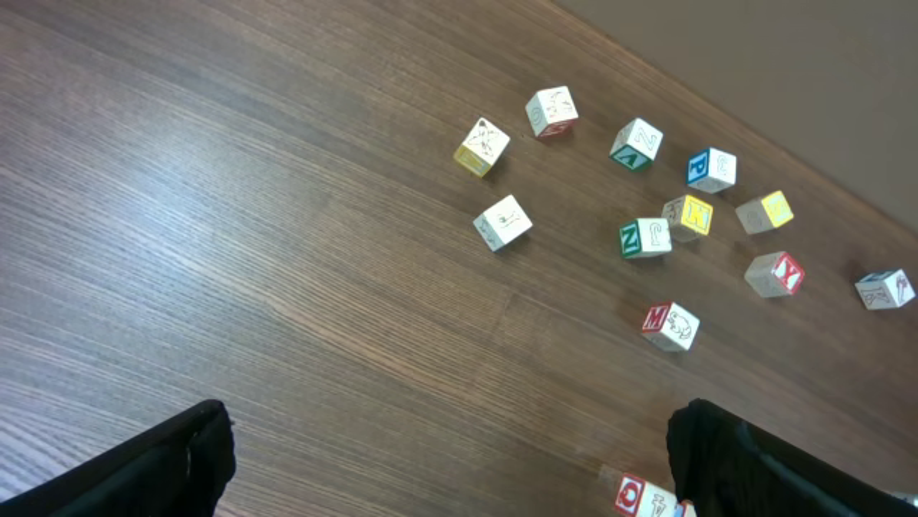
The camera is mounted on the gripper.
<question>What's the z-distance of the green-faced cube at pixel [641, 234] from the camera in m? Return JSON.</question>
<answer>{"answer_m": 0.390}</answer>
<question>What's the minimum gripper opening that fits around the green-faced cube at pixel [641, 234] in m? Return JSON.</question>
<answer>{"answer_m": 0.039}</answer>
